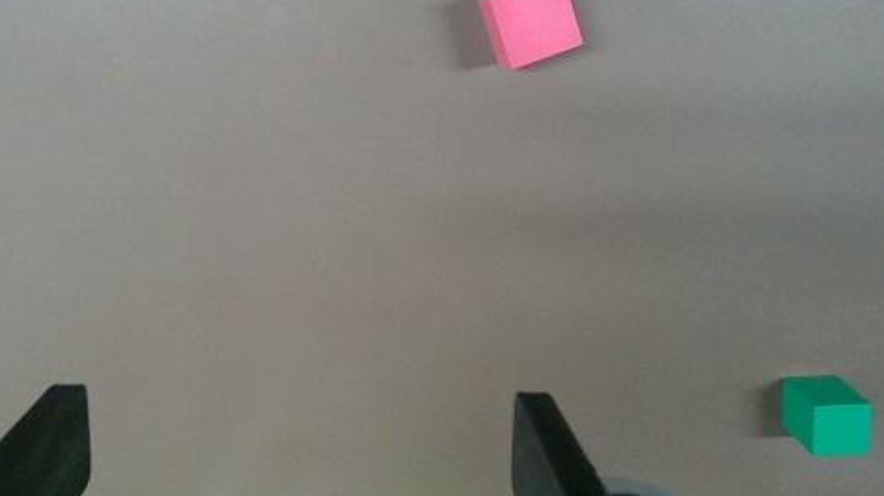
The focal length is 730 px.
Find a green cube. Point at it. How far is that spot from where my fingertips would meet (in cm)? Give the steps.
Where the fingertips would meet: pixel (301, 432), depth ≈ 16.4 cm
Green cube: pixel (823, 413), depth ≈ 63.0 cm
Ahead = object depth - fingertip depth = 63.0 - 16.4 = 46.6 cm
Right of the fingertips ≈ 42.9 cm
Down from the fingertips ≈ 16.1 cm
Total distance = sqrt(ahead^2 + right^2 + down^2) = sqrt(46.6^2 + 42.9^2 + 16.1^2) = 65.4 cm
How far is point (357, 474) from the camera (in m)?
0.716
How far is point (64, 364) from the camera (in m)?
0.704
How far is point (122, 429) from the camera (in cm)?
71.6
